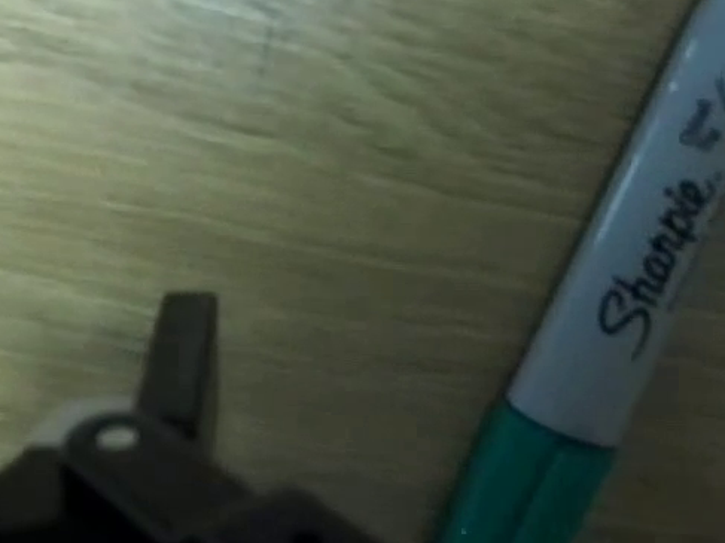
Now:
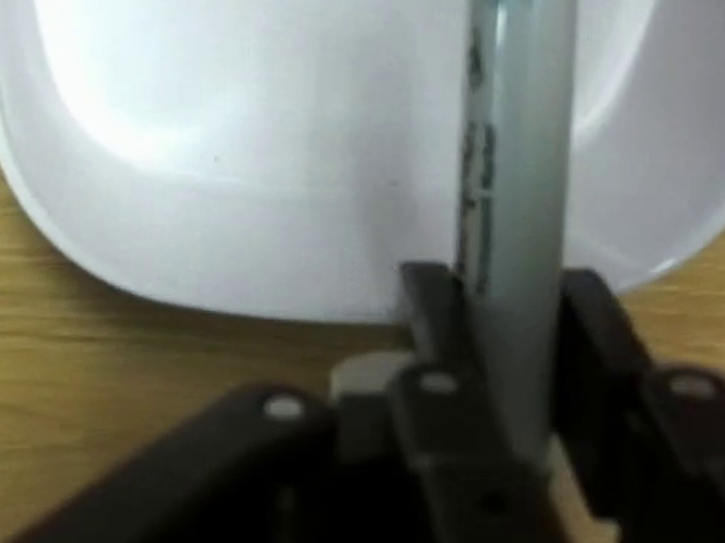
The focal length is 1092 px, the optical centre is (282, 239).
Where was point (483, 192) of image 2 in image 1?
moved
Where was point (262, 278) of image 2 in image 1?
out of view
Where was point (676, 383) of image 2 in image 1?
on the gripper
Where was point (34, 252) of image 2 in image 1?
out of view
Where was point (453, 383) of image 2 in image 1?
on the gripper
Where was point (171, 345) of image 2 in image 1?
out of view
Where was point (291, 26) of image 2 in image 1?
out of view
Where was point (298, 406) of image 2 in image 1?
on the gripper
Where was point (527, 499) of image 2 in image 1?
on the gripper
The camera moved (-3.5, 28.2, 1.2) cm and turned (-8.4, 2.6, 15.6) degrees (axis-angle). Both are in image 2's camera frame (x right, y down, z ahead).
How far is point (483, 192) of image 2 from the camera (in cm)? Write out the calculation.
Match in image 1: it moved, so can't triangulate
Depth by eye ≈ 15.3 cm
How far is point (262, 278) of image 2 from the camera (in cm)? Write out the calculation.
Match in image 1: out of view, so can't triangulate
Depth by eye ≈ 27.2 cm
